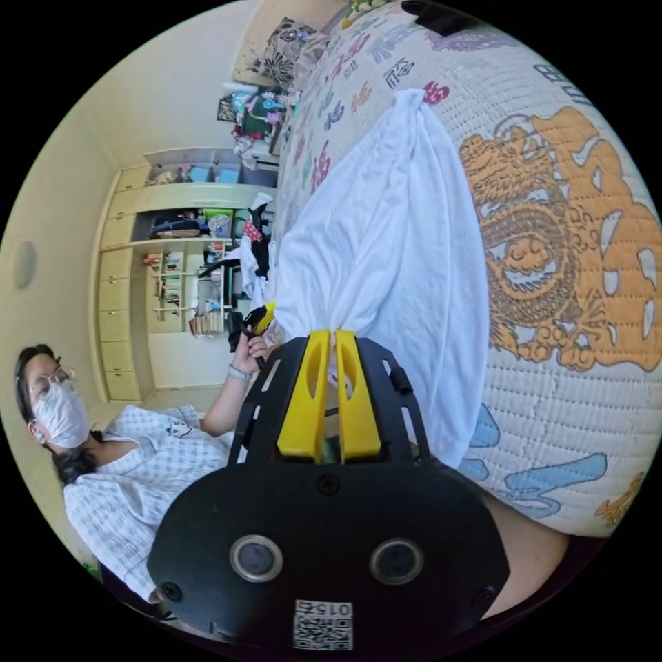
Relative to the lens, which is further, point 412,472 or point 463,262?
point 463,262

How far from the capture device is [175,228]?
184.4cm

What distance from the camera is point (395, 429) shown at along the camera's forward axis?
65 mm

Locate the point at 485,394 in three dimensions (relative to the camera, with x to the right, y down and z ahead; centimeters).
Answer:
(10.5, 3.8, 10.6)

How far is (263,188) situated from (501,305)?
10.405 ft

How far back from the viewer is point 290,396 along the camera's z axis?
78 mm

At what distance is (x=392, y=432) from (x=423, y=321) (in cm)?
11.3

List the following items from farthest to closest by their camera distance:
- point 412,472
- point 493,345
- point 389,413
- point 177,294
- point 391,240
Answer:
point 177,294
point 391,240
point 493,345
point 389,413
point 412,472

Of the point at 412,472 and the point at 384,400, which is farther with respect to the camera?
the point at 384,400

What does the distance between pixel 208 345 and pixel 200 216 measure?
6.394ft

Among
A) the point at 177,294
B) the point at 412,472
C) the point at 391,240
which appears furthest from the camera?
the point at 177,294

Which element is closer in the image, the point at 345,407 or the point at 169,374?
the point at 345,407

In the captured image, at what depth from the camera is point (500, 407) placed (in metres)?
0.094

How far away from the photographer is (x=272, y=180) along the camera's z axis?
2371mm

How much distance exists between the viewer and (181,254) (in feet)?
7.383

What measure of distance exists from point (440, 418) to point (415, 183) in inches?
8.26

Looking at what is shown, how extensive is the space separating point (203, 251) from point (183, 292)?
2.236 ft

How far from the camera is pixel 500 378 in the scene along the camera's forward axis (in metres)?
0.095

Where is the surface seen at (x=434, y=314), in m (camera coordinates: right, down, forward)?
(0.081, -0.018, 0.141)

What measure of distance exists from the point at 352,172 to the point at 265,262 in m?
0.683

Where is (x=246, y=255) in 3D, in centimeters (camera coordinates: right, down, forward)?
(-38.9, -37.2, 79.1)

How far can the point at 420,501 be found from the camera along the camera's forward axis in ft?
0.126

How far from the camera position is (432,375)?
0.468 feet
